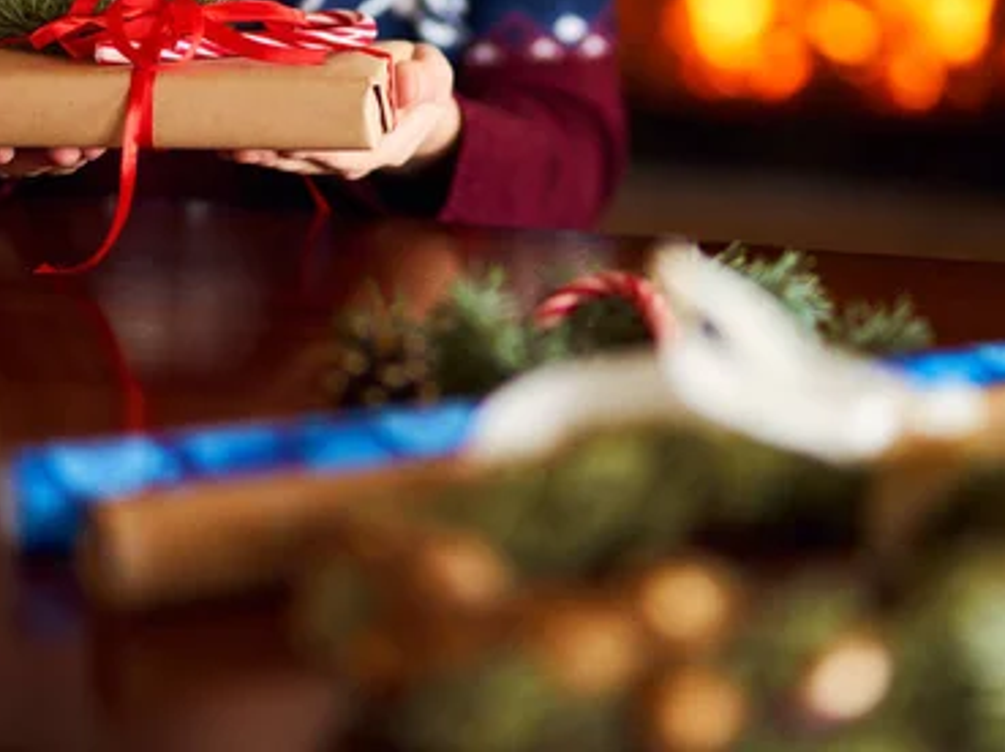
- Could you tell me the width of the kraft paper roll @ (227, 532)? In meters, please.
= 0.039
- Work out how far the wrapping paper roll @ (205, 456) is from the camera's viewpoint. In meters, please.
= 1.121
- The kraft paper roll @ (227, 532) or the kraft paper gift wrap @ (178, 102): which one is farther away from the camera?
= kraft paper gift wrap
